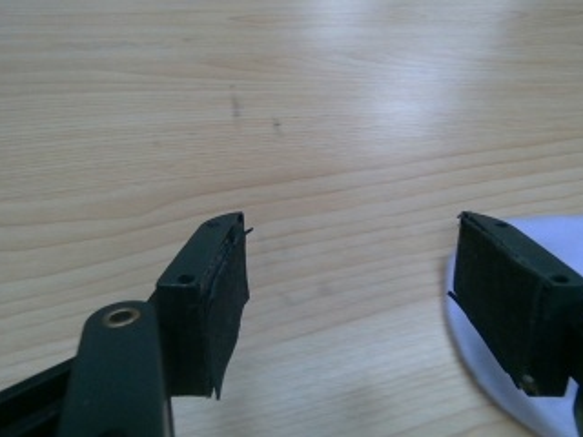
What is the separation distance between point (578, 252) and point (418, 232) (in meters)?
0.074

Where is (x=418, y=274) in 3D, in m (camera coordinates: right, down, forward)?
(0.054, 0.024, 0.167)

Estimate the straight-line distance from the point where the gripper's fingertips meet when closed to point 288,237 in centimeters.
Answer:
6.3

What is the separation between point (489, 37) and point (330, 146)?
19.0 centimetres

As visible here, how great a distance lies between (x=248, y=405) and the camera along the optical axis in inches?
5.23

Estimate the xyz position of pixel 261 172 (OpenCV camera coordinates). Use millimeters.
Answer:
(-14, -23, 196)

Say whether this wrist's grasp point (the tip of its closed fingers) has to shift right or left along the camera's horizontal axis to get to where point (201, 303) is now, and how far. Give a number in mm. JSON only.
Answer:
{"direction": "left", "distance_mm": 31}

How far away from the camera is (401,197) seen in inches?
7.59

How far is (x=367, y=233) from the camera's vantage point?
17.8 centimetres

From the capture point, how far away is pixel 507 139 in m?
0.226

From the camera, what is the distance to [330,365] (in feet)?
0.466

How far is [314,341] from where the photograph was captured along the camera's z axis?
147 millimetres

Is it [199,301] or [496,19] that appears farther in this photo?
[496,19]

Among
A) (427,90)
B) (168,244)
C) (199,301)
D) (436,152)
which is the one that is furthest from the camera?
(427,90)

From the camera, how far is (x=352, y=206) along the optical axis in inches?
7.36

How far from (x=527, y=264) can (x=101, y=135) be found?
0.199 meters

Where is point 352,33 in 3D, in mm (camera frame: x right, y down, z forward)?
(45, -134, 285)

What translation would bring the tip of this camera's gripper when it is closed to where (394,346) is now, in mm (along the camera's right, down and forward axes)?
(24, 41, 35)

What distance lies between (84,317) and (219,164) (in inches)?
3.54

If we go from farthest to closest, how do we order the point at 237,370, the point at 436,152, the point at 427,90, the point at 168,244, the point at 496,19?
1. the point at 496,19
2. the point at 427,90
3. the point at 436,152
4. the point at 168,244
5. the point at 237,370

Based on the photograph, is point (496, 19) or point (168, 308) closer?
point (168, 308)

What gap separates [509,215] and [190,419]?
16.7cm

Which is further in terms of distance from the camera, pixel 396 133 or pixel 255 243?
pixel 396 133

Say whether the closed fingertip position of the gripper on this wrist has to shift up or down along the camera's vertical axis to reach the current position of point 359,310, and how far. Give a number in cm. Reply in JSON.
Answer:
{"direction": "down", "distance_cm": 2.9}

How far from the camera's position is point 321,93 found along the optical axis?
0.238 meters

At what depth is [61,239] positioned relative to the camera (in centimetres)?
16.6

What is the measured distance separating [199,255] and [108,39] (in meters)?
0.235
